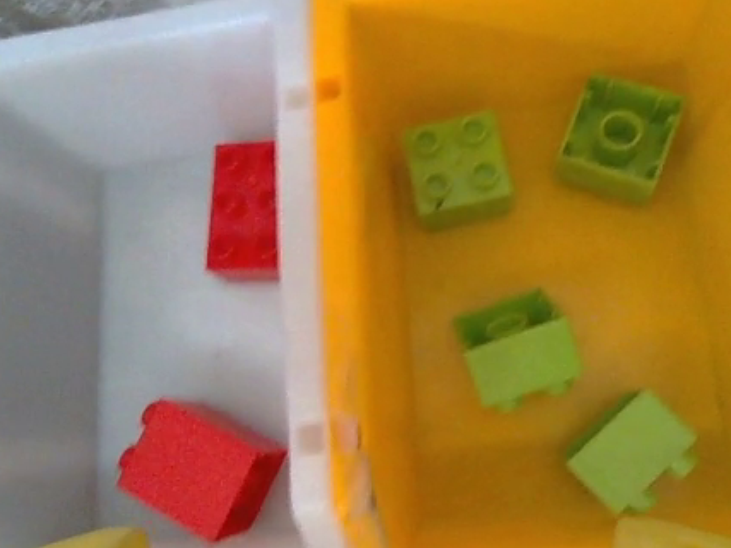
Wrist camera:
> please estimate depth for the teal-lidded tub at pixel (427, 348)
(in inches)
Teal-lidded tub not visible.
